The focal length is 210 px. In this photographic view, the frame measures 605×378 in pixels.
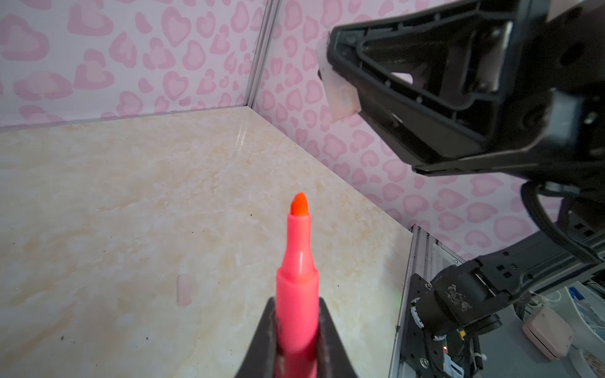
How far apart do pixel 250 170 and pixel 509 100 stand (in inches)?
19.44

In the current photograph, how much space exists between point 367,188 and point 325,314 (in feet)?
2.28

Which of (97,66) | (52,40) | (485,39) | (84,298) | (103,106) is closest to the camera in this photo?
(485,39)

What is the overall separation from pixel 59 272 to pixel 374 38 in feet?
1.29

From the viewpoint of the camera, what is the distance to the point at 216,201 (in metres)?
0.43

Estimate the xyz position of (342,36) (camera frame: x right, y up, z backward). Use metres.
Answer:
(0.022, 0.067, -0.099)

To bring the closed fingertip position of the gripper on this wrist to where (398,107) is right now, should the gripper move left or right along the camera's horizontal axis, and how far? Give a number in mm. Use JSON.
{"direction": "right", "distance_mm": 48}

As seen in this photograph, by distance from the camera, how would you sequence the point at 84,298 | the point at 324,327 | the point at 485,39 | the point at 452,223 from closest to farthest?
1. the point at 324,327
2. the point at 485,39
3. the point at 84,298
4. the point at 452,223

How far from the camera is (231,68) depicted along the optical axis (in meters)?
0.70

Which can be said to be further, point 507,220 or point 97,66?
point 507,220

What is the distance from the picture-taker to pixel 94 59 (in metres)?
0.43

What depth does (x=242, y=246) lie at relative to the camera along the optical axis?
37.8 centimetres

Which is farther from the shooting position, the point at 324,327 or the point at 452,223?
the point at 452,223

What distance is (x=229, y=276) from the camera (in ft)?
1.10

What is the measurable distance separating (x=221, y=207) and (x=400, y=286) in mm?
411

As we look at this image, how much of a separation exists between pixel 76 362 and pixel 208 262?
15.8 cm

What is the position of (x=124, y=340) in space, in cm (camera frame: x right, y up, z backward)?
(-19.2, -15.9, -23.8)

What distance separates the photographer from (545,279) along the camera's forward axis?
288 millimetres

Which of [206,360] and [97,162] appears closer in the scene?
[206,360]

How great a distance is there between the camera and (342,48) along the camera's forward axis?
0.325ft

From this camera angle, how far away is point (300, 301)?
2.61 inches

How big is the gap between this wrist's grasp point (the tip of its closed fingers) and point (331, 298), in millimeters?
317

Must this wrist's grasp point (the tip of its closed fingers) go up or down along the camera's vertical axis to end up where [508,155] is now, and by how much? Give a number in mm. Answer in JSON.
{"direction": "up", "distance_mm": 63}

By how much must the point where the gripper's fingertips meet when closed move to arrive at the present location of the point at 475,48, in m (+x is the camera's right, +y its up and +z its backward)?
(0.083, 0.111, -0.002)

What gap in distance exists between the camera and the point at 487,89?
89mm

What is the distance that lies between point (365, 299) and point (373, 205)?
1.017 ft

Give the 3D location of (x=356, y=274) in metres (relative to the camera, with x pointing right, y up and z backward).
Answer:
(0.127, -0.165, -0.435)
